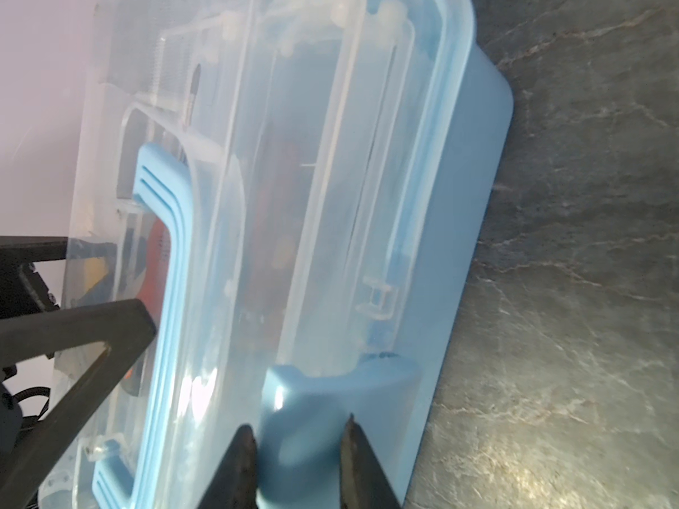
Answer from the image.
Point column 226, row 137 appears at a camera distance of 9 cm.
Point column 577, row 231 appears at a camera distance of 15 cm.
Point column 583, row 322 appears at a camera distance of 15 cm.
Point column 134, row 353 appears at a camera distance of 13 cm.
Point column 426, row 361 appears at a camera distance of 18 cm.
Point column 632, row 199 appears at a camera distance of 14 cm.
